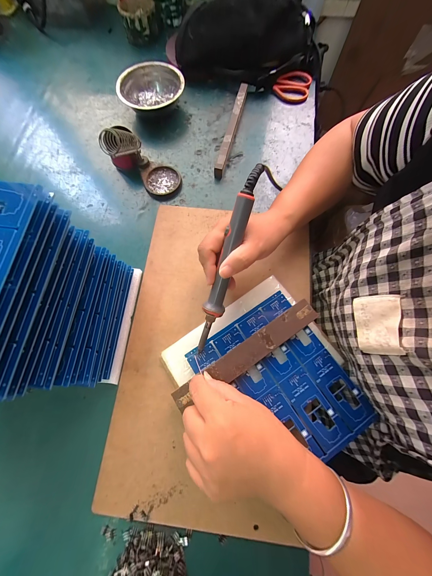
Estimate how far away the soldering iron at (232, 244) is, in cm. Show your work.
Opposite edges: (276, 182), (197, 352)
Actual size parallel to the image plane ≈ 21.1 cm
Size in the image = √((276 - 197)² + (352 - 182)²) = 187 px
Focal length ≈ 210 px
Depth = focal length × actual size / size in the image = 210 × 21.1 / 187 = 23.7 cm
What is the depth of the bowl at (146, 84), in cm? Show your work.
Opposite edges: (115, 87), (184, 87)
Actual size parallel to the image plane ≈ 13.8 cm
Size in the image = 184 - 115 = 69 px
Depth = focal length × actual size / size in the image = 210 × 13.8 / 69 = 42.0 cm
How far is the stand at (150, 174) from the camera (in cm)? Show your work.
Opposite edges: (101, 130), (176, 195)
Actual size parallel to the image plane ≈ 16.3 cm
Size in the image = √((176 - 101)² + (195 - 130)²) = 99 px
Depth = focal length × actual size / size in the image = 210 × 16.3 / 99 = 34.6 cm
